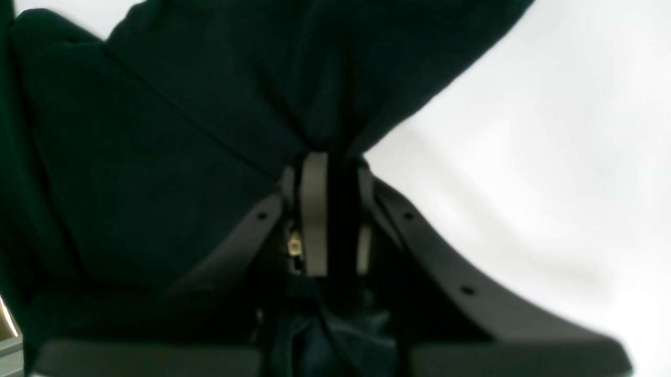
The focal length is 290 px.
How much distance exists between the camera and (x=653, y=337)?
107 millimetres

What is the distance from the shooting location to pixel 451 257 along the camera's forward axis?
2.60 inches

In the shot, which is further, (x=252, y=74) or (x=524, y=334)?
(x=252, y=74)

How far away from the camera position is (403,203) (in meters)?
0.09

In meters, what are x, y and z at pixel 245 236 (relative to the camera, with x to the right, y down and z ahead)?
(-0.025, 0.013, 0.077)

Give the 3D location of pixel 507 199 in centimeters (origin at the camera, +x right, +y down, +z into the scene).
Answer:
(6.9, 0.4, 11.7)

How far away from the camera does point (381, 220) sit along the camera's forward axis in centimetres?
8.6

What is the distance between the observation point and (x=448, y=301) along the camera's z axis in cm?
5.5

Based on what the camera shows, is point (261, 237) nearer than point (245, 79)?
Yes

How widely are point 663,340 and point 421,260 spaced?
12.0 cm

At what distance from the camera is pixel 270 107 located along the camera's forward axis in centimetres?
12.9

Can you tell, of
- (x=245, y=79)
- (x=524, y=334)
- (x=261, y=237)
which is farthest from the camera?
(x=245, y=79)

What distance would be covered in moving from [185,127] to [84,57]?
0.07 m

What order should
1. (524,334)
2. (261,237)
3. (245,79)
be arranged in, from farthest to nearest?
(245,79) > (261,237) > (524,334)

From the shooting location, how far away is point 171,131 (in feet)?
0.49

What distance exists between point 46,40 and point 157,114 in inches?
3.40

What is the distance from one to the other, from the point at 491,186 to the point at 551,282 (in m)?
0.05

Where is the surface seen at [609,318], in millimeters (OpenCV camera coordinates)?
(107, 51, 111)

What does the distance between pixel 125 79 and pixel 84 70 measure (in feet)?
0.08

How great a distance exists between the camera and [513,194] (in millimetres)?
116

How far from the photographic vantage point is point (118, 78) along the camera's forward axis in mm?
151
